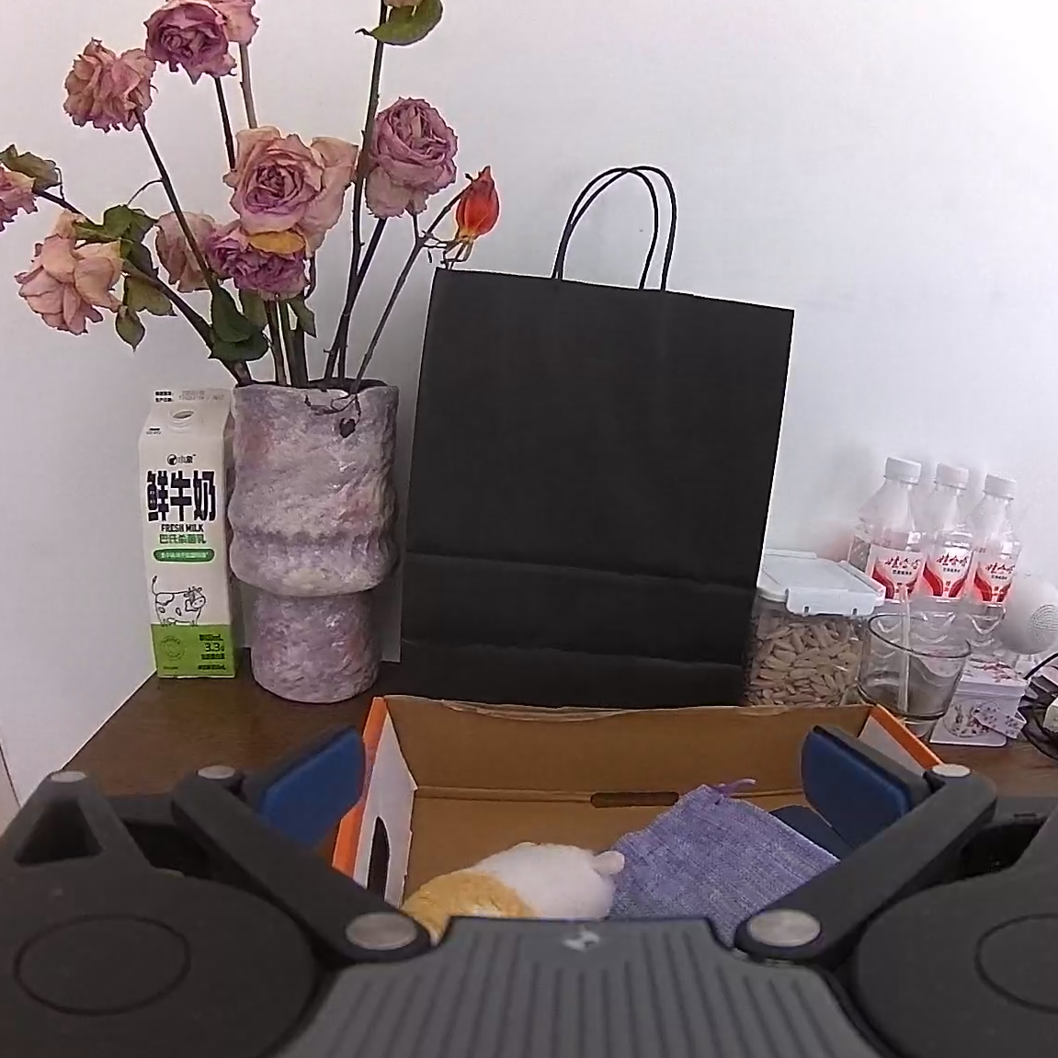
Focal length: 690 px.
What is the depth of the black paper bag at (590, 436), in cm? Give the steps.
Physical size ≈ 24.7 cm
Opposite edges: (417, 418), (774, 457)
Size in pixels = √((774 − 417)² + (457 − 418)²) = 359 px
Depth = focal length × physical size ÷ size in pixels = 690 × 24.7 ÷ 359 = 47.5 cm
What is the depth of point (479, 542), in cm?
47.6
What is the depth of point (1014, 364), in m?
0.57
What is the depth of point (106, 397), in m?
0.52
